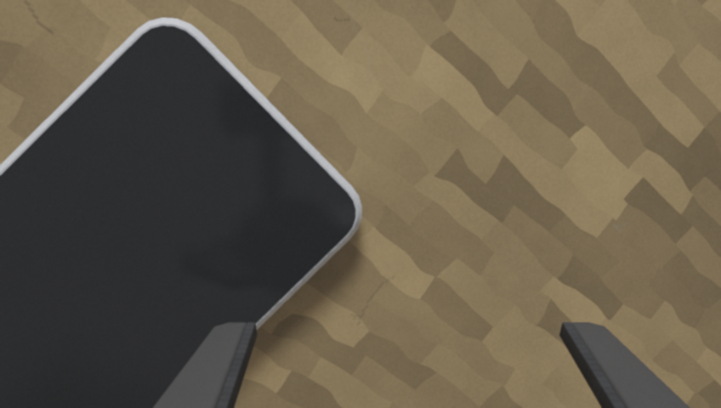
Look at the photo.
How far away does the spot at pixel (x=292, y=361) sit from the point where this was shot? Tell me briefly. Estimated at 5.2 inches.
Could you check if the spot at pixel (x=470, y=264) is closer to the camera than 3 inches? no
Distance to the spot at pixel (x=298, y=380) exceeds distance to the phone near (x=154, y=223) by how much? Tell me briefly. That's about 1.0 inches.
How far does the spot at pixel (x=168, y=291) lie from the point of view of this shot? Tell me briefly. 4.5 inches.
